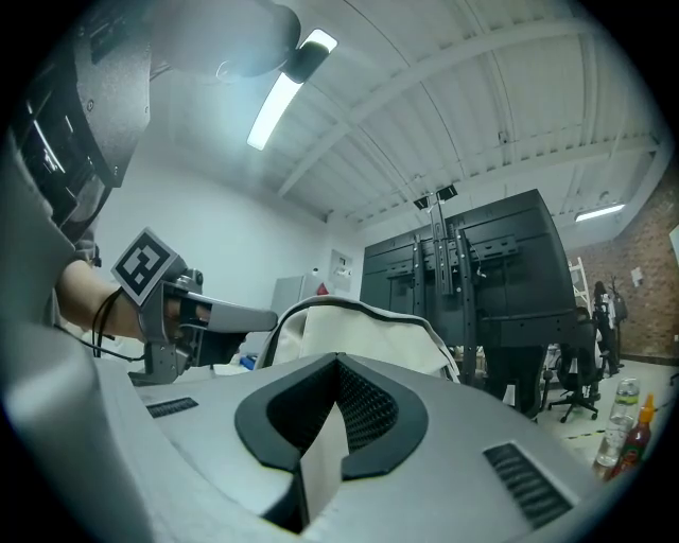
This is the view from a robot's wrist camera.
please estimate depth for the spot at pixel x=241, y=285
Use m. 2.01 meters
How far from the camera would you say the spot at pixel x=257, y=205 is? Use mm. 2347 millimeters
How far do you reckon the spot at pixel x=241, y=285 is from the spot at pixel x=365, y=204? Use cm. 262 centimeters
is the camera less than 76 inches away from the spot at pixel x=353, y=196 Nope
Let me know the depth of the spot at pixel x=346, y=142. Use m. 1.85 meters
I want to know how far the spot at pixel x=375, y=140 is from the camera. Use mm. 1769 millimeters
